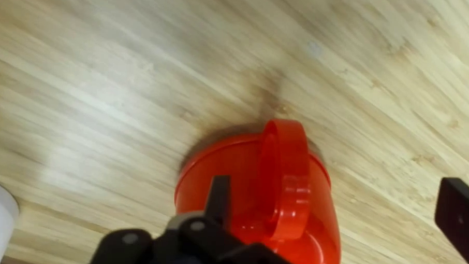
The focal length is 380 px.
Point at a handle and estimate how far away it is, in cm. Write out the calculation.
Position in the image: (284, 152)
Edge pixels: (282, 119), (286, 239)
Apparent size = sqrt((286 - 282)^2 + (239 - 119)^2) = 120 px
Real size: about 6.0 cm
Depth = focal length * real size / apparent size = 380 * 6.0 / 120 = 19.0 cm
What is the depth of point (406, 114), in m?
0.251
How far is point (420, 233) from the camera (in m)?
0.348
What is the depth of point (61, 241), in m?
0.302
